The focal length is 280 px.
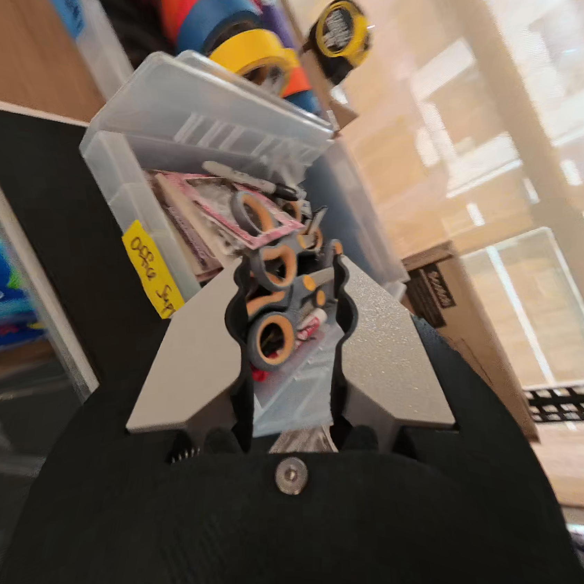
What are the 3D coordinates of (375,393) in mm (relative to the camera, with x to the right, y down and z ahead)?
(21, 25, 69)

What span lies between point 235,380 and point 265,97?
10.63 inches

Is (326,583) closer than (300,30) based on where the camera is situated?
Yes

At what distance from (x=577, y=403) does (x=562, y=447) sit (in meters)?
0.172

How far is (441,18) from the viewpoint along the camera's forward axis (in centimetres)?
52.4

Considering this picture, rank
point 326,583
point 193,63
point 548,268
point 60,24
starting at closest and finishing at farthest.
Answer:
point 326,583 < point 193,63 < point 60,24 < point 548,268

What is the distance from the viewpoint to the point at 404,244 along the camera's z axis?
72.0 centimetres

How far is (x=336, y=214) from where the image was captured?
38.9cm

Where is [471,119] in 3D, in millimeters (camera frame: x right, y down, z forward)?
(375, -362, 560)

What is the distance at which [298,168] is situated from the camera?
1.102 ft

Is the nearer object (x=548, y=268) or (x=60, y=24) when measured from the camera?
(x=60, y=24)

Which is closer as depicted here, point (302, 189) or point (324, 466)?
point (324, 466)

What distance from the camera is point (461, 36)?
520mm

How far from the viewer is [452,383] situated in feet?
0.234

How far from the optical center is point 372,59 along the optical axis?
23.72 inches

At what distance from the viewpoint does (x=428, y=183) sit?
641mm

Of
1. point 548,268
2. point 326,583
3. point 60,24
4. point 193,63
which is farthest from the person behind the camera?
point 548,268

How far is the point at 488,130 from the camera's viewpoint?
554 mm

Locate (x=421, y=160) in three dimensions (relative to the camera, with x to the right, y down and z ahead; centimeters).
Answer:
(30.3, -30.8, 63.1)

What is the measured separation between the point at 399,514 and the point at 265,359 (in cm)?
16.9

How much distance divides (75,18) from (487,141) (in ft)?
2.240

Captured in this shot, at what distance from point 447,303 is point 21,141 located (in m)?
0.568

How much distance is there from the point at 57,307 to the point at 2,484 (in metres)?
0.497
